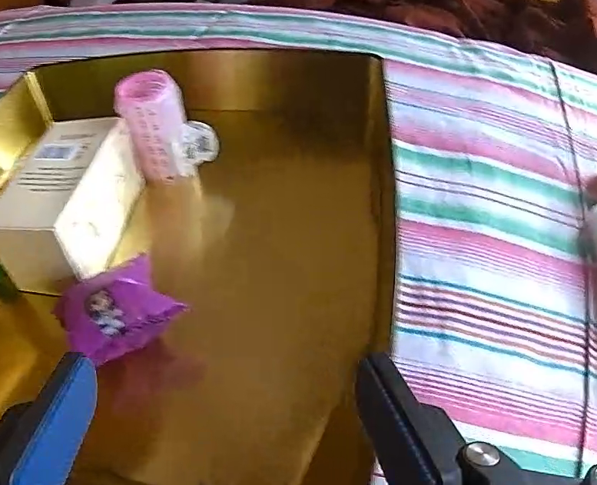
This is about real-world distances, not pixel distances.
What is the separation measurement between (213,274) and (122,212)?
0.225ft

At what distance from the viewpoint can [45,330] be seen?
22.5 centimetres

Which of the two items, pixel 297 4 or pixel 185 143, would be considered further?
pixel 297 4

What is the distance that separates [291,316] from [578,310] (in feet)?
0.531

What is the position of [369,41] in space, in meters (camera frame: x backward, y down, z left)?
(-0.414, -0.187, -0.072)

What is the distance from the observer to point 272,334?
0.227 metres

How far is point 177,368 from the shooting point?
215 mm

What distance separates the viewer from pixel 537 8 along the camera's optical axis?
0.662 m

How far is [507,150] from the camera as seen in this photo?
1.025 ft

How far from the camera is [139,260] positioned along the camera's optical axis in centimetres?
22.6

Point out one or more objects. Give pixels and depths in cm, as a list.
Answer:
- gold tin box [312, 248]: 26.0 cm
- pink bottle [155, 124]: 26.0 cm
- purple snack packet [116, 308]: 19.1 cm
- white carton [67, 209]: 20.7 cm

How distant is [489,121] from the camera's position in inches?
13.14

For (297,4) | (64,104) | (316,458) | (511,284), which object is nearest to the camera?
(316,458)

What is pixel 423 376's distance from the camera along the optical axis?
210mm

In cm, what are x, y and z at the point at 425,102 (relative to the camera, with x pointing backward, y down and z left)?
(-34.7, -10.7, -10.1)

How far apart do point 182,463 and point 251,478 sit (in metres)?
0.031

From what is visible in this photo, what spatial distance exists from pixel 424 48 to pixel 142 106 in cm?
28.2

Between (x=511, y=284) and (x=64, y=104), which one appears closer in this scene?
(x=511, y=284)
